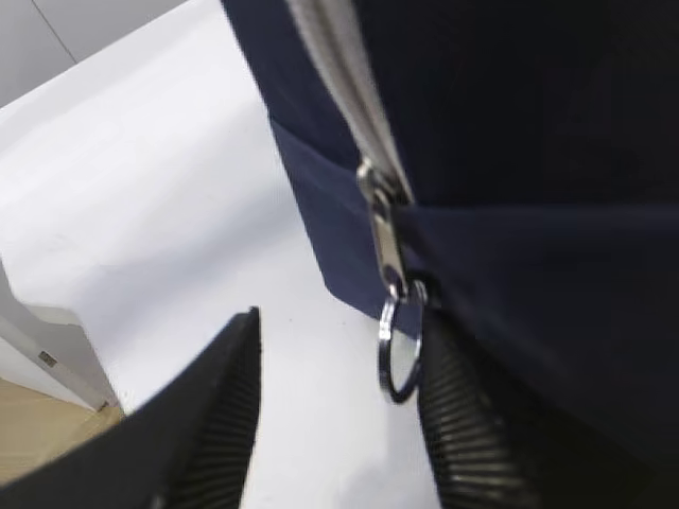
Estimate the true distance between pixel [162, 438] and pixel [250, 290]. Reply in plain English.
I'd say 6.2 inches.
the depth at pixel [102, 97]? Reply in plain English.
Its depth is about 19.3 inches.
At what distance from the camera does pixel [250, 290] appear? Reply in plain English.
Approximately 8.9 inches.
is the camera less than 4.5 inches away from pixel [162, 438]
Write 1 for yes and 0 for no.
1
Quick one: depth of pixel [116, 271]? Reply in plain English.
Close to 10.7 inches.
depth from camera for pixel [535, 452]
Reply in plain English.
Its depth is about 2.6 inches.
What's the camera's distance to pixel [89, 293]? Reply in plain English.
Pixel [89, 293] sits about 10.5 inches away.
Distance of pixel [373, 383] from camera < 8.9 inches? Write 1 for yes and 0 for no.
1
